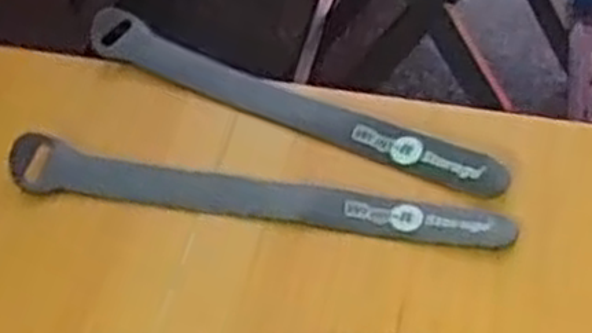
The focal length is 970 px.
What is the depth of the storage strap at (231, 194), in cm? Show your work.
Edge pixels: (7, 159), (510, 246)
True span ≈ 19.7 cm
Apparent span = √((510 - 7)² + (246 - 159)²) = 510 px
Distance = focal length × true span / apparent span = 970 × 19.7 / 510 = 37.5 cm
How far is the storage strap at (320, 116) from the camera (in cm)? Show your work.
Edge pixels: (91, 24), (507, 188)
True span ≈ 18.9 cm
Apparent span = √((507 - 91)² + (188 - 24)²) = 447 px
Distance = focal length × true span / apparent span = 970 × 18.9 / 447 = 41.0 cm
